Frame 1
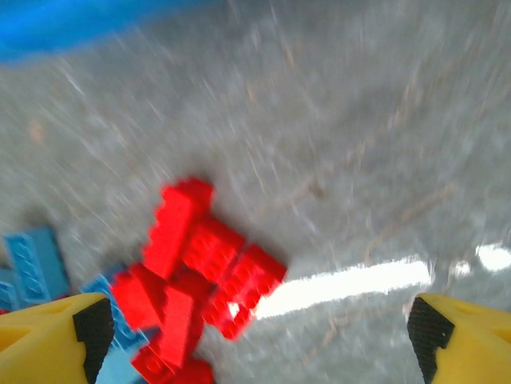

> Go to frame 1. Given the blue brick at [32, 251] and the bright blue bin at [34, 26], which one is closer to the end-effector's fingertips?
The bright blue bin.
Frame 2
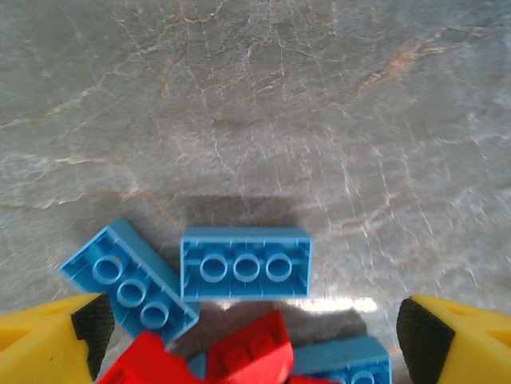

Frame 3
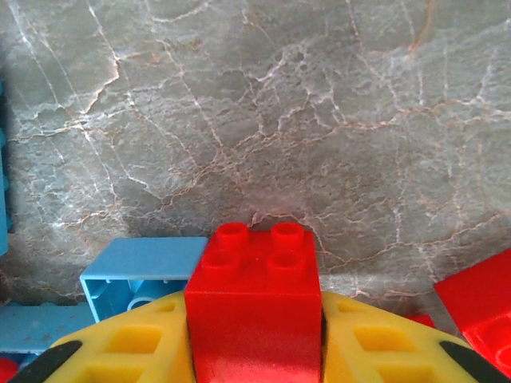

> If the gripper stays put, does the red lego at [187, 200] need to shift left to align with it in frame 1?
No.
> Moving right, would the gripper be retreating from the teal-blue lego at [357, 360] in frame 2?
No.
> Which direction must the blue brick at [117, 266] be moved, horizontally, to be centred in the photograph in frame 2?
Right.
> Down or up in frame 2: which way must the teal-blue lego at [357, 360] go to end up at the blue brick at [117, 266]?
Up.
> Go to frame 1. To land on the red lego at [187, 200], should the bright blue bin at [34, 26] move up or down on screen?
Down.
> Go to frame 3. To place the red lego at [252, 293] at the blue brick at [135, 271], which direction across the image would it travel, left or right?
Left.
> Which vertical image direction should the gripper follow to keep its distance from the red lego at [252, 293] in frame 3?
Down.
